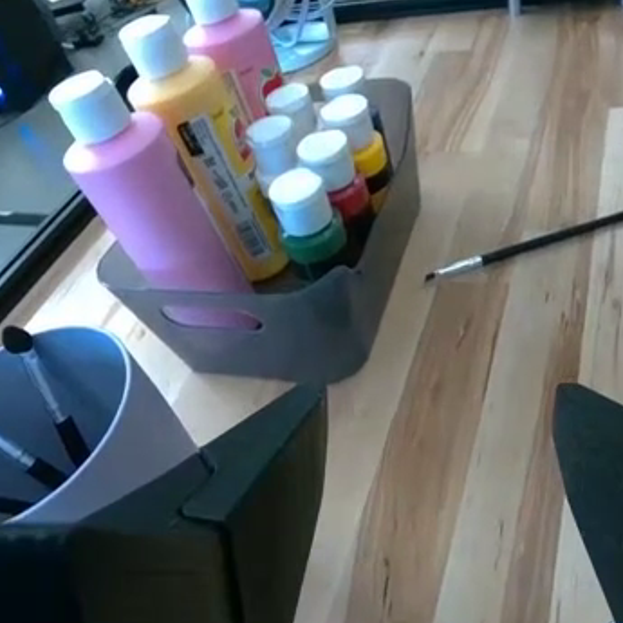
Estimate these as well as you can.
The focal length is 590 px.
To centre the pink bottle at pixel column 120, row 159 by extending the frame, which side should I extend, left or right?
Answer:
left
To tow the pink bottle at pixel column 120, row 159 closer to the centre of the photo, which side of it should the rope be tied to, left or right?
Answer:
right
